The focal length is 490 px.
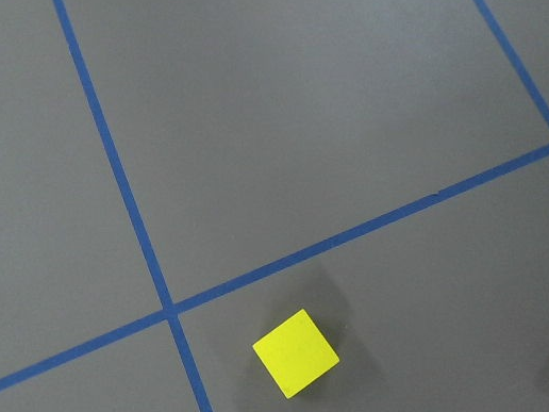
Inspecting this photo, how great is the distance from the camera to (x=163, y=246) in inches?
17.77

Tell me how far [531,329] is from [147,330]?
0.336 metres

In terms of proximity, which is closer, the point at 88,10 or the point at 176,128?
the point at 176,128

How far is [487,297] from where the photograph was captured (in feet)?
1.444

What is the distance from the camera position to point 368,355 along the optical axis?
16.80 inches

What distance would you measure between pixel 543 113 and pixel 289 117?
0.241m

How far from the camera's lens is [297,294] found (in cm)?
44.0

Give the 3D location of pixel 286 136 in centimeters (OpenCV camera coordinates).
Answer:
(1.2, -6.6, 48.0)

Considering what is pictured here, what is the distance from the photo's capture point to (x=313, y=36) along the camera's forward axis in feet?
1.663

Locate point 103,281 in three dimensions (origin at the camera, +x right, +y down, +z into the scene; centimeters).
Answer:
(-15.6, 6.9, 44.3)

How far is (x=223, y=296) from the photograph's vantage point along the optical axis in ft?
1.442

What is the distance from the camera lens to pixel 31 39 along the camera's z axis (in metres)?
0.507

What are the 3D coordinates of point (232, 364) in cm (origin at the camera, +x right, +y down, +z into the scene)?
(-3.7, 13.8, 42.4)

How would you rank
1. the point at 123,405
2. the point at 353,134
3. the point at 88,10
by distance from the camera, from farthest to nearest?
the point at 88,10
the point at 353,134
the point at 123,405

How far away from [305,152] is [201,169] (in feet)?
0.331

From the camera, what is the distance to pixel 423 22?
1.676 ft

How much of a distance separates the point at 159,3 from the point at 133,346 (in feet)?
1.135

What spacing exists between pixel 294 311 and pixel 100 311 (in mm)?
174

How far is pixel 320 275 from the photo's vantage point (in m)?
0.445

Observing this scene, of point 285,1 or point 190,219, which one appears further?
point 285,1

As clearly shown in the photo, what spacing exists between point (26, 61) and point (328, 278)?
374 millimetres

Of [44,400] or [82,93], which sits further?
[82,93]

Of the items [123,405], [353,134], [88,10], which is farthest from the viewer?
[88,10]
